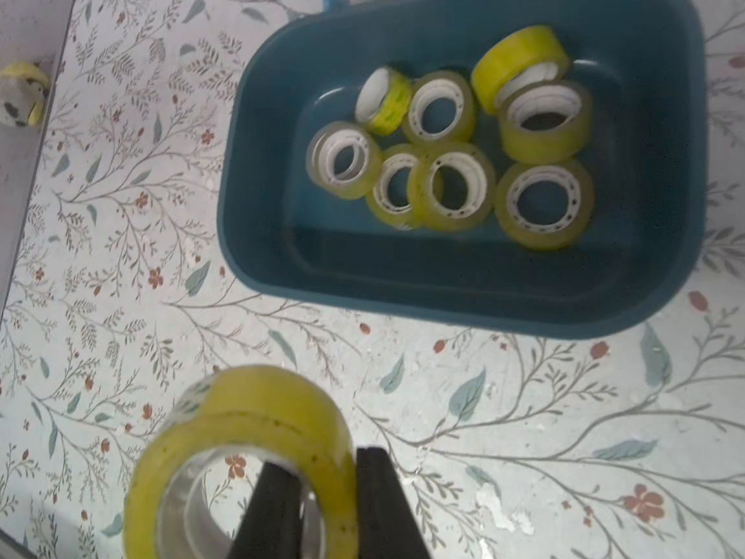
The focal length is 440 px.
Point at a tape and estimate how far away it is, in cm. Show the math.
Position in the image: (527, 59)
Endpoints: (502, 39), (526, 84)
Apparent size = √((526 - 502)² + (84 - 39)²) = 51 px
True size ≈ 2.9 cm
Depth = focal length × true size / apparent size = 440 × 2.9 / 51 = 25.0 cm
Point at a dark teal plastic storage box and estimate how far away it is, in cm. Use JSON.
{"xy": [302, 242], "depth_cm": 32.2}
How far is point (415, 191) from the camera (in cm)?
26.2
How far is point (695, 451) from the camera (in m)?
0.21
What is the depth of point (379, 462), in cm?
8.7
